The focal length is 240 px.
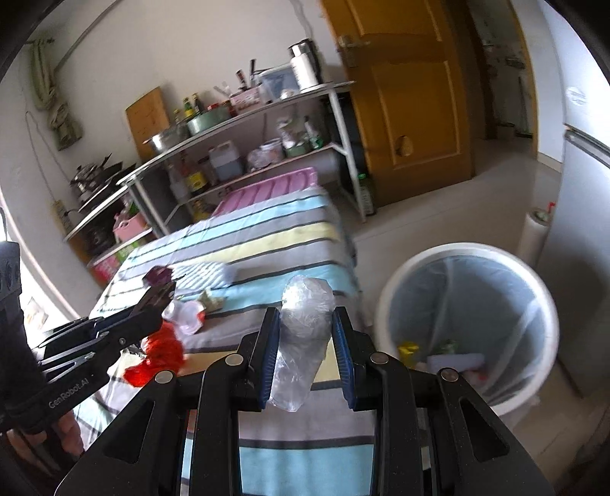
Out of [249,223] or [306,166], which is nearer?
[249,223]

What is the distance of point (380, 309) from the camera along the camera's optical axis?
0.256 m

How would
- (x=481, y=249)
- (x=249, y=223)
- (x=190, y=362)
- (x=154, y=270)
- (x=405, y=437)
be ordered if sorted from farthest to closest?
(x=249, y=223) > (x=154, y=270) > (x=481, y=249) > (x=190, y=362) > (x=405, y=437)

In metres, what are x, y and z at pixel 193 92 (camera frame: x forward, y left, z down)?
(1.054, 0.652, -0.927)

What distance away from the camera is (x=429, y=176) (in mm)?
1226

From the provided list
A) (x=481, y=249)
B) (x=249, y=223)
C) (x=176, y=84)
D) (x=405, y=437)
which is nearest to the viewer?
(x=405, y=437)

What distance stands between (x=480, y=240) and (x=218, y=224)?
107.4cm

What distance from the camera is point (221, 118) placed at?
0.913 meters

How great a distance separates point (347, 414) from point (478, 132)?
285.0 cm

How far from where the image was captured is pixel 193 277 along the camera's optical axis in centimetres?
31.1

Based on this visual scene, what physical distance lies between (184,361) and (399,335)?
290 millimetres

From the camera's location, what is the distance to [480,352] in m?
0.286

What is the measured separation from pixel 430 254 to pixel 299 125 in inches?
43.80

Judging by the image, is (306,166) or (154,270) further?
(306,166)

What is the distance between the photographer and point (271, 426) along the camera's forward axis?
148mm

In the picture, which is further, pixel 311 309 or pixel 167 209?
pixel 167 209

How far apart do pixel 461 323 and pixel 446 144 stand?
1245 millimetres

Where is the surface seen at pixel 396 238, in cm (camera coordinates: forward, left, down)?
(106.1, -43.4, -4.9)

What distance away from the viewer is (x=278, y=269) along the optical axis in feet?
1.008

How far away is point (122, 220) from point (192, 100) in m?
0.782

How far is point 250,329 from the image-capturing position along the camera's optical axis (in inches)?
9.40

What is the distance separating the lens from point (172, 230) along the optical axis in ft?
3.806

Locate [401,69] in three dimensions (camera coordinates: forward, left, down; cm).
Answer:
(86.6, -48.7, -91.2)
